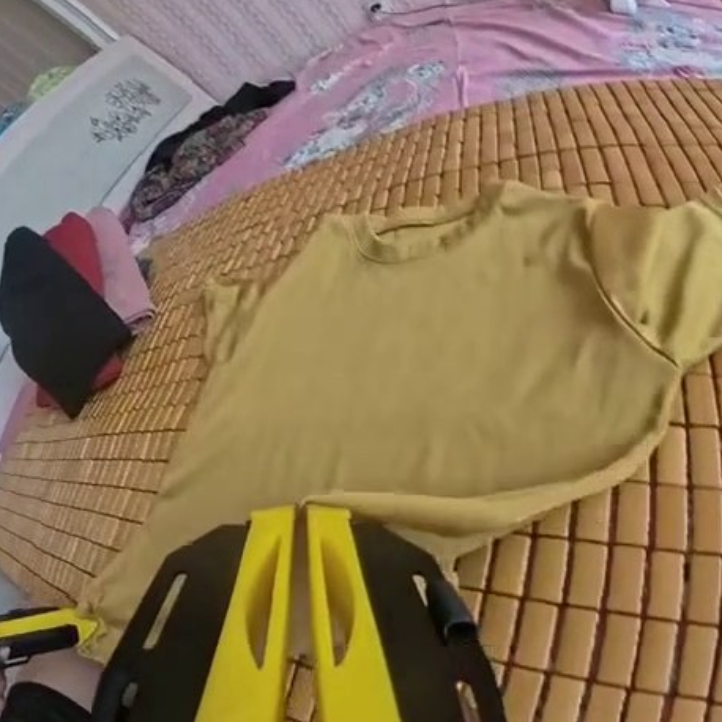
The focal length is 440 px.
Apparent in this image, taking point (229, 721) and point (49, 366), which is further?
point (49, 366)

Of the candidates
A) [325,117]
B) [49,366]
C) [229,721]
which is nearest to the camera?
[229,721]

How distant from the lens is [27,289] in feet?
1.96

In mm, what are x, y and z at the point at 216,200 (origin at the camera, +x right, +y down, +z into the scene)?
(-270, -331, 855)

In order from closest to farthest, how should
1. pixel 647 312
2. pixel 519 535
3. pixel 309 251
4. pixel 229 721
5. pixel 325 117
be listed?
pixel 229 721, pixel 519 535, pixel 647 312, pixel 309 251, pixel 325 117

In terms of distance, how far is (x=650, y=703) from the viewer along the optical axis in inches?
5.61

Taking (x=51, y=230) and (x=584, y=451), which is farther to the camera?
(x=51, y=230)

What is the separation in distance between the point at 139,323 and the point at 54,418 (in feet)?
0.89

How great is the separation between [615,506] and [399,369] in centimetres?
18.4

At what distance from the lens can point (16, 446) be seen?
0.76 m

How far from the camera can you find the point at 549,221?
1.227ft

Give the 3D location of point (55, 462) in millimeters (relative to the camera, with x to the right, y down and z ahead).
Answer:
(-487, 133, 590)

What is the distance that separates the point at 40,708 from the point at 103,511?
236mm

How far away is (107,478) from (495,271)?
0.48 meters

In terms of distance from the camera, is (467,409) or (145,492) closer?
(467,409)

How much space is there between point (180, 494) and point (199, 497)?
3.0 centimetres

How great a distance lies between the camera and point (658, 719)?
0.14m

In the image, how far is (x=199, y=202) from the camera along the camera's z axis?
0.92 metres

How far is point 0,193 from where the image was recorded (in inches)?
38.47

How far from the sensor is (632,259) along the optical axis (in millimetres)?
307

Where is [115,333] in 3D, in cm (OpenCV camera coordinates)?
(-35.5, -6.0, 60.3)

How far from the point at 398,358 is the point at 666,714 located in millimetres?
292

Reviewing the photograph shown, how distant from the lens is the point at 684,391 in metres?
0.23
